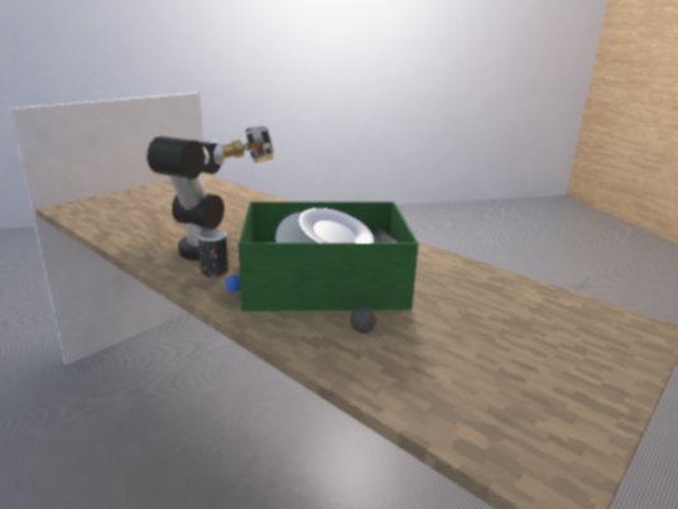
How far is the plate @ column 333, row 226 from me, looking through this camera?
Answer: 4.2 feet
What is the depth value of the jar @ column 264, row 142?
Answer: 5.2 feet
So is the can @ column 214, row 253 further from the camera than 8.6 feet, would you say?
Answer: no
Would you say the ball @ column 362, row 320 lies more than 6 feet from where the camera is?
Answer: no
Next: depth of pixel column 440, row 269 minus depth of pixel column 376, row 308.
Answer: 0.7 feet
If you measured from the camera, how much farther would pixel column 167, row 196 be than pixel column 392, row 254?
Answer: 2.6 feet
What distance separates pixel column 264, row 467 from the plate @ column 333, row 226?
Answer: 2.8 feet
